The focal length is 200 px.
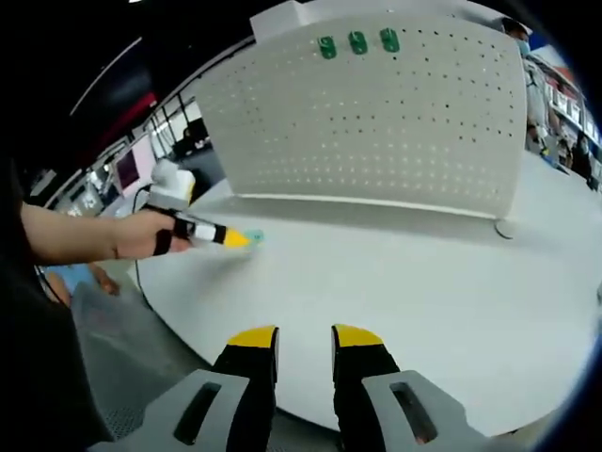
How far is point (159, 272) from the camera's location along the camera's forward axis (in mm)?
384

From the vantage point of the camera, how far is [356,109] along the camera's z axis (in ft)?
0.92

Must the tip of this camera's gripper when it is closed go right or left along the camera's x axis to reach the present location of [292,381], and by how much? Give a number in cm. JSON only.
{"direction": "left", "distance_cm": 2.5}

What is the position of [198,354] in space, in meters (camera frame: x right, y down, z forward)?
(-0.150, 0.172, 0.216)

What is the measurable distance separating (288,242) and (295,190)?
15.5 cm

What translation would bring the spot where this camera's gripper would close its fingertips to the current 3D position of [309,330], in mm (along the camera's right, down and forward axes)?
(-5, 63, 95)

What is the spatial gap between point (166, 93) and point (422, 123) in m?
6.07

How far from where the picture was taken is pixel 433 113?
0.22m

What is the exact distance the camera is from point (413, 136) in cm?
26.6

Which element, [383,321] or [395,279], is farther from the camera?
[395,279]

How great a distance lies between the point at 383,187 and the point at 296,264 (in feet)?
0.72

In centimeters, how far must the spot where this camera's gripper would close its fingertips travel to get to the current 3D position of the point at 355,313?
12.0

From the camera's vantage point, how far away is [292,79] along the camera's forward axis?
0.28 m

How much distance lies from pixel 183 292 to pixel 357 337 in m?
0.35

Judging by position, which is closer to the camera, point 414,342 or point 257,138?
point 414,342

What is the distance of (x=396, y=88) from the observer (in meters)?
0.22

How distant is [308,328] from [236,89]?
465mm

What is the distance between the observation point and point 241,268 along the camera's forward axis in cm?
33.5

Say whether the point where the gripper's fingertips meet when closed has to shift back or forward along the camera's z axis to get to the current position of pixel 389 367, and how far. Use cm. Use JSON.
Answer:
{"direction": "back", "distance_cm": 6.8}

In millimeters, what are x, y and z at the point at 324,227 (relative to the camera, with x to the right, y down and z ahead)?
(38, -11, 369)

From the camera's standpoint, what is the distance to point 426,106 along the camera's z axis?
0.727ft

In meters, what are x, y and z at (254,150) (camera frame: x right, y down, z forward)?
(-0.117, -0.195, 0.430)

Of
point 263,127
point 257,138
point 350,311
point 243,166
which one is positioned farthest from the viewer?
point 243,166

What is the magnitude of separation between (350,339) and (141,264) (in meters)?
0.61

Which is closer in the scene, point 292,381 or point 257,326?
point 292,381

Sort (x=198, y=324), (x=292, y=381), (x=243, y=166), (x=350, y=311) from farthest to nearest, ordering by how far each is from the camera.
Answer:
(x=243, y=166)
(x=198, y=324)
(x=350, y=311)
(x=292, y=381)

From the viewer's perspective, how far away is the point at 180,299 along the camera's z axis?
0.999 feet
